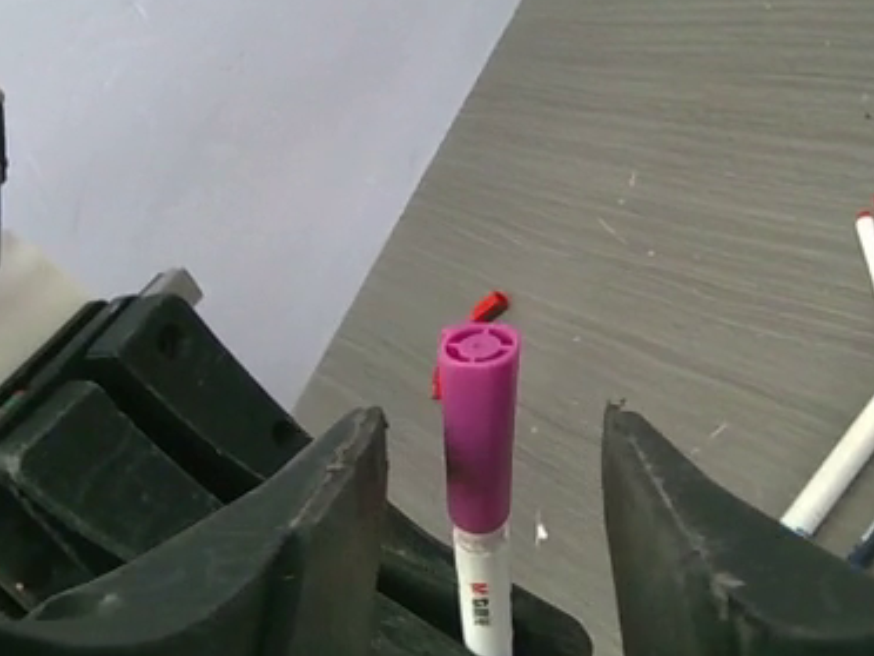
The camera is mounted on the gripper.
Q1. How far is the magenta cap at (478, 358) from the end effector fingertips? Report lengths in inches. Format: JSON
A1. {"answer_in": 0.8}

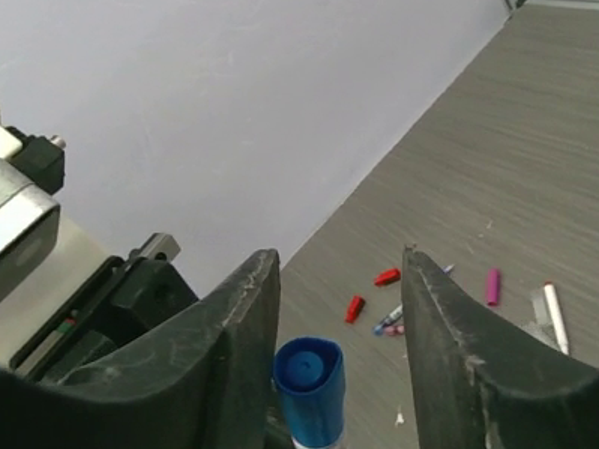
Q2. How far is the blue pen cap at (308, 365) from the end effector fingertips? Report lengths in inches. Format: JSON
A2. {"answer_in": 1.1}

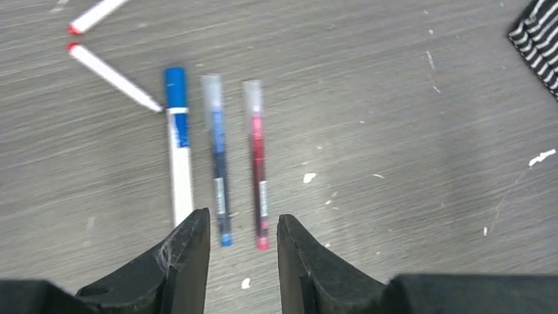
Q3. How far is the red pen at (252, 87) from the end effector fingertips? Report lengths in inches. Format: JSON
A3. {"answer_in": 7.3}

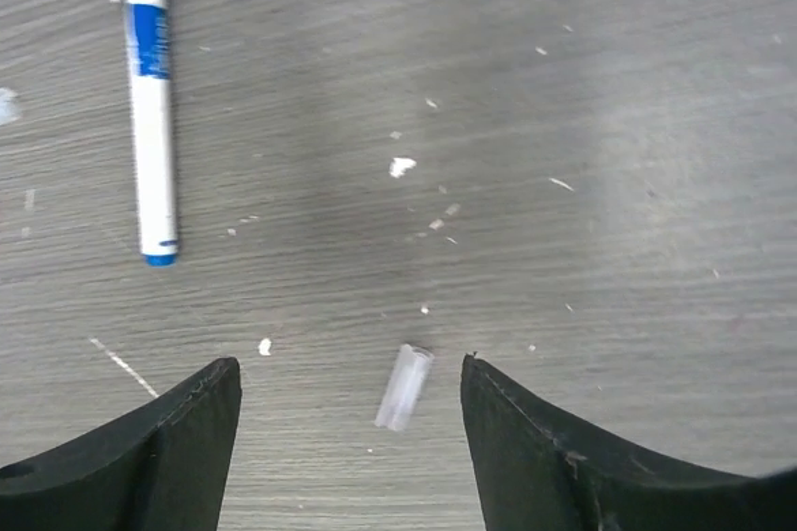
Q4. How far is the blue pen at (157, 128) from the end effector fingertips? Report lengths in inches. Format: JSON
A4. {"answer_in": 5.8}

